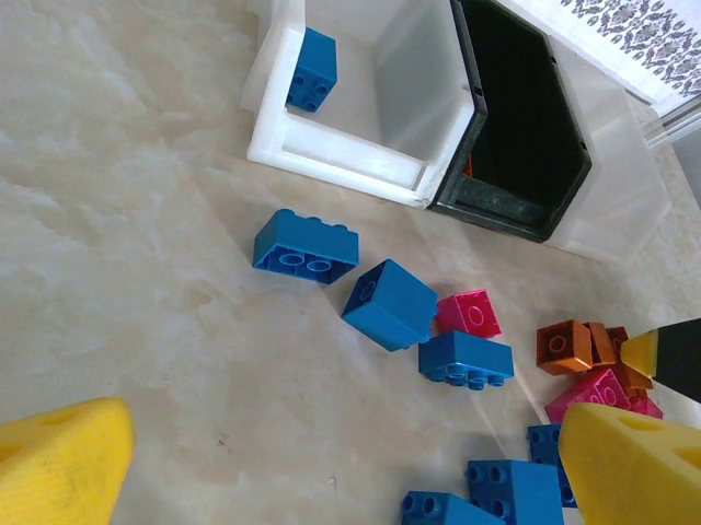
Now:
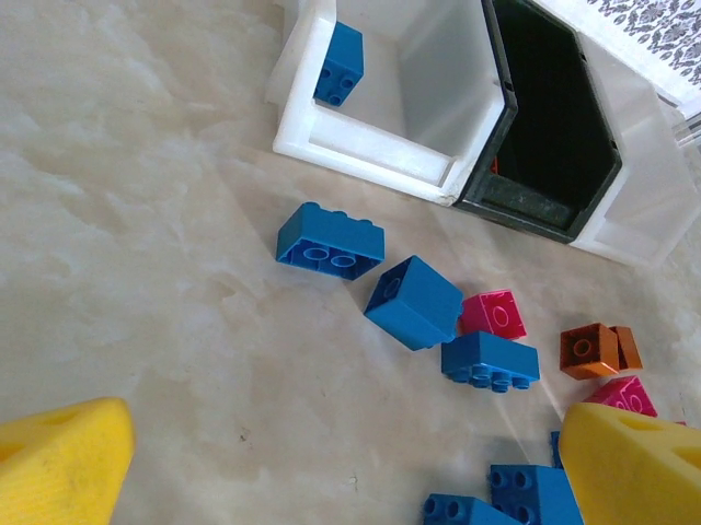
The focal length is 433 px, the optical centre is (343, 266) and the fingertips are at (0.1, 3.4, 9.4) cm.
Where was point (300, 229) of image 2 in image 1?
[275, 235]
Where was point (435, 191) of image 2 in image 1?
[409, 195]
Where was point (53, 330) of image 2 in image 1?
[29, 342]
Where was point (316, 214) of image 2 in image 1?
[290, 221]
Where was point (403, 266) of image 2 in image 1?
[378, 269]
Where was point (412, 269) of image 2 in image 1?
[386, 272]
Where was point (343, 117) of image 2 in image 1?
[315, 125]
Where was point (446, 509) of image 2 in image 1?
[422, 505]
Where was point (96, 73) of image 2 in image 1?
[69, 85]
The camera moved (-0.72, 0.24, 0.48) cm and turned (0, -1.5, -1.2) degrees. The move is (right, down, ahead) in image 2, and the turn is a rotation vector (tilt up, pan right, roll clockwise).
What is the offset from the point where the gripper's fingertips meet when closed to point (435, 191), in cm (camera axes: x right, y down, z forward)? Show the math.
Same point in image 1: (409, 195)
Lens distortion: small
Without the rotation = (409, 195) rotated by (0, 1.5, 1.2) degrees = (422, 196)
Disparity in x = 422 - 435 = -13 px
Pixels from centre = 422 - 343 = 79 px
Depth = (focal length × move right - pixels from centre × move ahead) / disparity = (433 × (-0.72) - 79 × 0.48) / (-13) = (-311.76 - 37.92) / (-13) = -349.68 / (-13) = 26.9 cm
Right of the camera = (x - centre x) × depth / focal length = (435 - 343) × 26.9 / 433 = 5.7 cm
Down from the camera = (y - centre y) × depth / focal length = (191 - 266) × 26.9 / 433 = -4.7 cm
Offset = (right, down, depth) - fingertips = (5.7, -4.7, 26.9) - (0.1, 3.4, 9.4) = (5.6, -8.1, 17.5) cm
If I closed now, would that point be between the fingertips? no
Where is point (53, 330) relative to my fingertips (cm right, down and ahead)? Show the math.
Same point in image 1: (29, 342)
Lens distortion: small
Without the rotation = (29, 342) rotated by (0, 1.5, 1.2) degrees = (44, 334)
Disparity in x = 44 - 53 = -9 px, too small to triangulate
Depth ≈ 16.6 cm
Right of the camera ≈ -11.3 cm
Down from the camera ≈ 2.5 cm
Offset = (right, down, depth) - fingertips = (-11.3, 2.5, 16.6) - (0.1, 3.4, 9.4) = (-11.4, -0.9, 7.2) cm
If I closed now, would that point be between the fingertips? no
